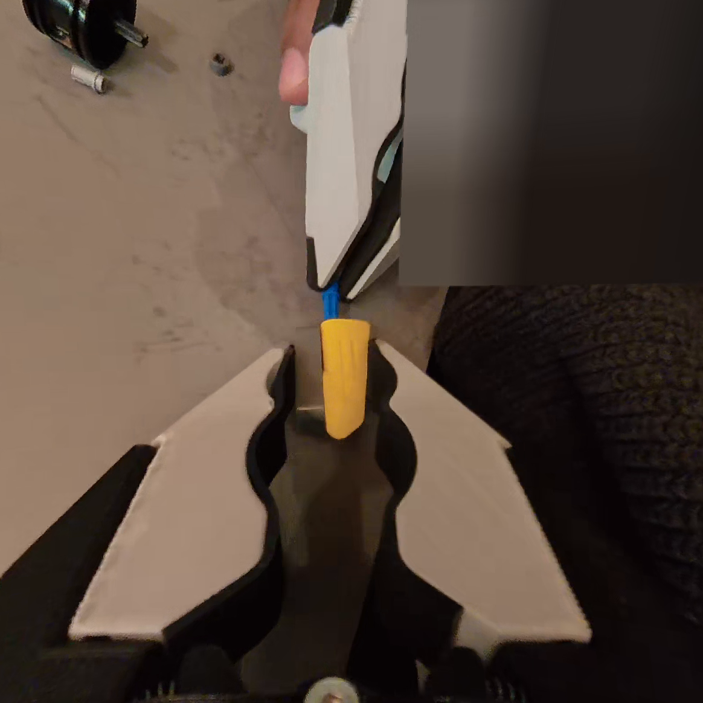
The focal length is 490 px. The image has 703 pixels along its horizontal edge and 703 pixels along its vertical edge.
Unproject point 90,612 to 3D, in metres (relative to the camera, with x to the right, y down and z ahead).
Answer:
(-0.035, 0.035, 0.061)

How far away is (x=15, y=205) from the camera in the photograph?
14.7cm

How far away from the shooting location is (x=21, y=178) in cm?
15.2

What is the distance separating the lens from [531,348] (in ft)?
0.50

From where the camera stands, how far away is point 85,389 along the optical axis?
133mm

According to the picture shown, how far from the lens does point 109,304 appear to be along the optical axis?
14.5 cm

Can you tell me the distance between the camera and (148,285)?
6.02 inches

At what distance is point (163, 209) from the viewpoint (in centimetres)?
16.6

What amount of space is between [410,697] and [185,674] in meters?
0.03

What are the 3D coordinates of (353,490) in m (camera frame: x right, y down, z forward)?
(0.000, 0.045, 0.150)

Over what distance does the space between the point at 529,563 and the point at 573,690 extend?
0.02 meters

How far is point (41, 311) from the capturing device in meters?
0.14

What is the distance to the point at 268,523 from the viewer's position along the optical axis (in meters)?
0.07

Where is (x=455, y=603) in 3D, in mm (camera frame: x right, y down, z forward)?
(14, 35, 64)
